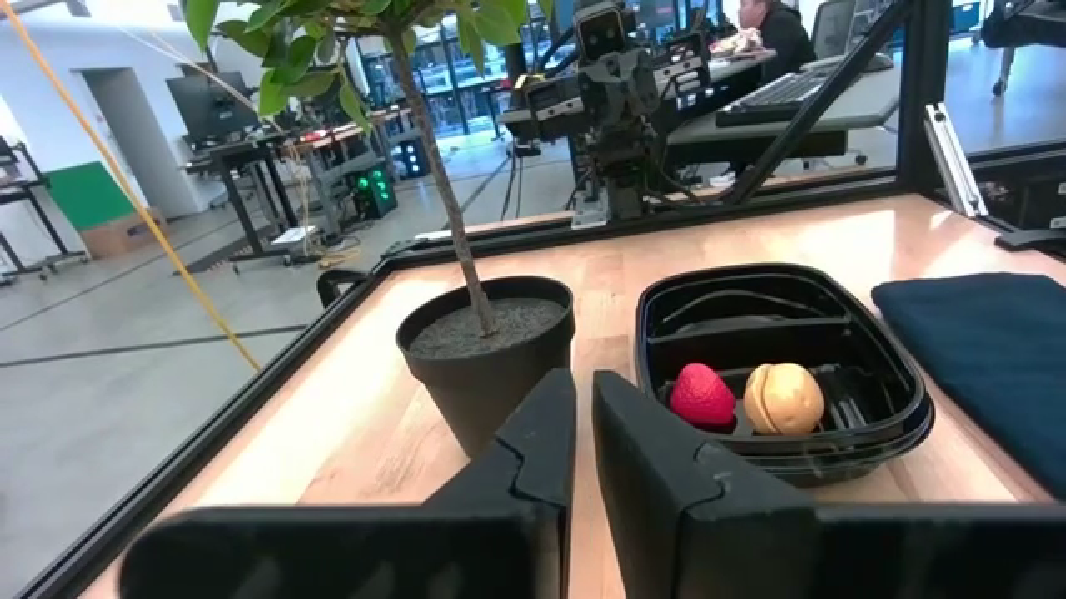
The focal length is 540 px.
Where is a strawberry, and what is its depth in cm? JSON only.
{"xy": [700, 396], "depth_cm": 34.3}
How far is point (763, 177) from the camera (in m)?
0.730
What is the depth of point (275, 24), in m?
0.273
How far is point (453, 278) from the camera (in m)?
0.746
